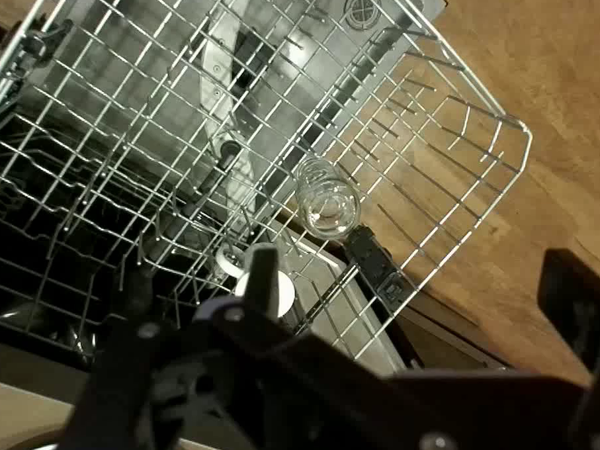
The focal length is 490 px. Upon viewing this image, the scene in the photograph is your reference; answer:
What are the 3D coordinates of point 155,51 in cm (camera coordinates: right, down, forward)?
(-18.3, -22.0, 62.3)

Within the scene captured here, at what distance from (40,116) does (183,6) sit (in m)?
0.217

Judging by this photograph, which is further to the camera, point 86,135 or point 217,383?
point 86,135

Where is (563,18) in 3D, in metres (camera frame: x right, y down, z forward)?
(0.775, -0.606, 1.387)

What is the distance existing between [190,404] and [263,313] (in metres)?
0.027

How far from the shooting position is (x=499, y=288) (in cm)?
180.7

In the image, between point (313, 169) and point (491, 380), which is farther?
point (313, 169)

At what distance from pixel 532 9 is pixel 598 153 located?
591mm

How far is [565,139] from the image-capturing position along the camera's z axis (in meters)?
1.578

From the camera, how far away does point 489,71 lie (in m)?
1.410

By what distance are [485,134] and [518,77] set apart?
0.221 meters

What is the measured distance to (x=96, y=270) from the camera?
68.3 cm

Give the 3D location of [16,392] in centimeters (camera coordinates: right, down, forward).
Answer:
(-21.5, 12.7, 38.1)

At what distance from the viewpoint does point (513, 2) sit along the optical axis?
1333 millimetres

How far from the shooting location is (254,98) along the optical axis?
657 mm

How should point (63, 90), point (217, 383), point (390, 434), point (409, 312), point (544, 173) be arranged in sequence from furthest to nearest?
point (544, 173), point (409, 312), point (63, 90), point (217, 383), point (390, 434)

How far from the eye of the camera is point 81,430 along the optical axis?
8.2 cm

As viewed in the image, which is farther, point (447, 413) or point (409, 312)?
point (409, 312)

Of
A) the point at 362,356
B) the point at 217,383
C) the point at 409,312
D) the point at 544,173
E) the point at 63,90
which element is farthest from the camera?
the point at 544,173

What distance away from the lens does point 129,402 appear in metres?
0.087

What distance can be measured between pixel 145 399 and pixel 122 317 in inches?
23.60

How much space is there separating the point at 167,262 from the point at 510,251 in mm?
1406

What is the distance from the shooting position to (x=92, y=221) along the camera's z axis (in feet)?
2.192
